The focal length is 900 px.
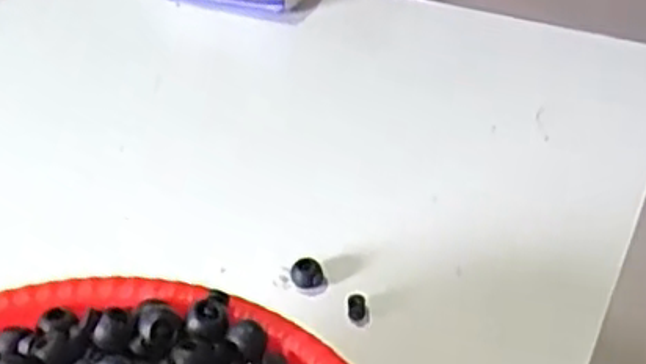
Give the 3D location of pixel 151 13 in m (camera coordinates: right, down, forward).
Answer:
(-0.134, -0.131, 0.692)

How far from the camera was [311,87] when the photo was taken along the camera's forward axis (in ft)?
2.326

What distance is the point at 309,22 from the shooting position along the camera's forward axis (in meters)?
0.656

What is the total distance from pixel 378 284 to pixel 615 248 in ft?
0.414

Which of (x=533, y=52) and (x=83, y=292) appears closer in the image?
(x=83, y=292)

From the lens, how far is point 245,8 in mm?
655

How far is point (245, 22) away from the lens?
666mm

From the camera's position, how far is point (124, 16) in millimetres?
701

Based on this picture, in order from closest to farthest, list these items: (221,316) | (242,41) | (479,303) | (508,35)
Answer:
(221,316), (479,303), (508,35), (242,41)

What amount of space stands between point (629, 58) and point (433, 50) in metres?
0.135

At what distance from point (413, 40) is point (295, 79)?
0.369 feet

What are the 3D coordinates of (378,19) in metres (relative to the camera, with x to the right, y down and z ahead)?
(0.041, -0.119, 0.651)

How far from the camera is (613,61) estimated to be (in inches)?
24.40

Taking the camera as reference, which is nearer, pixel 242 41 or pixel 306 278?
pixel 306 278

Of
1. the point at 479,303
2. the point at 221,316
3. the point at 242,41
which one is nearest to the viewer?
the point at 221,316

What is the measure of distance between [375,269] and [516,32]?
24.4 cm

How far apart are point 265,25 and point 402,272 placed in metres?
0.276

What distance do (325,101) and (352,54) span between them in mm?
65

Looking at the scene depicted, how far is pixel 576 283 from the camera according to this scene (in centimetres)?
45.7

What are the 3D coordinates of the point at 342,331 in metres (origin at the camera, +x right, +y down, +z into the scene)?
(0.009, 0.072, 0.433)

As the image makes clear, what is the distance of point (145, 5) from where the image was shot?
68.8cm

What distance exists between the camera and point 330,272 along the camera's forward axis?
0.462 m

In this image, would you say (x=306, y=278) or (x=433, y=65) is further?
(x=433, y=65)
